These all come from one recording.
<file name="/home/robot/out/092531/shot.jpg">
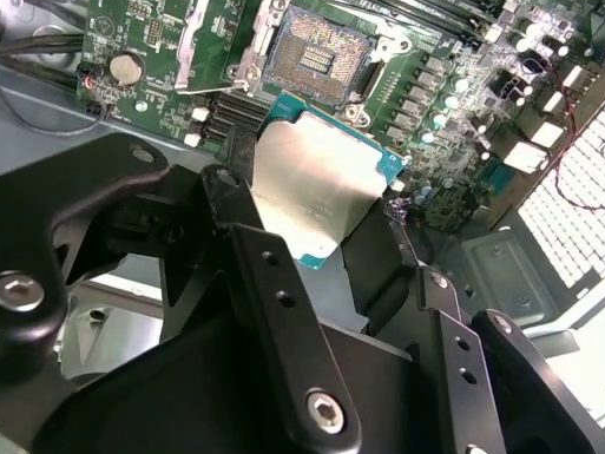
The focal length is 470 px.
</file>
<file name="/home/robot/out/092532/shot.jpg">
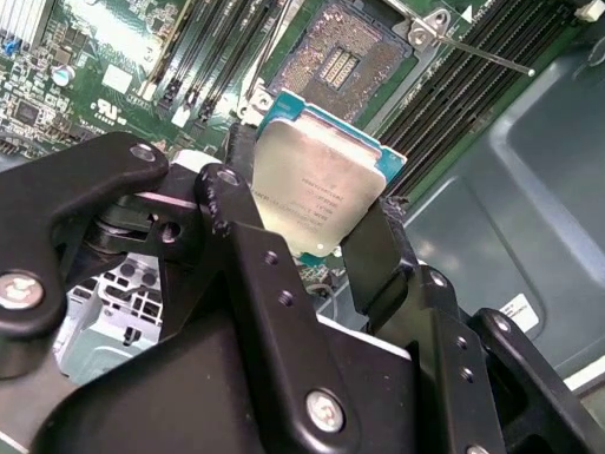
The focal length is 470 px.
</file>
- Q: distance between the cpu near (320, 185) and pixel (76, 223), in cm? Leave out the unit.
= 8.0
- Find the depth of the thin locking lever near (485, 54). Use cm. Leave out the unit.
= 23.4
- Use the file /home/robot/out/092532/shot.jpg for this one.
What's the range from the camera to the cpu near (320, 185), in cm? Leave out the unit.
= 14.6
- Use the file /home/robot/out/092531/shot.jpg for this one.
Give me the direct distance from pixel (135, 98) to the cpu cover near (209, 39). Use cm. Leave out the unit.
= 6.7
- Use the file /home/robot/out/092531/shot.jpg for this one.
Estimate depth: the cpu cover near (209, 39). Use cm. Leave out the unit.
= 28.7
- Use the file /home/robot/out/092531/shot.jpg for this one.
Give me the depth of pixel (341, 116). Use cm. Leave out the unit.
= 31.6
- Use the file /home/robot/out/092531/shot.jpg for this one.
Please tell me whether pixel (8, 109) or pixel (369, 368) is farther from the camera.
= pixel (8, 109)
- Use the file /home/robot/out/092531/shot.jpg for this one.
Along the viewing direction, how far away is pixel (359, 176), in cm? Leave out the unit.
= 14.8
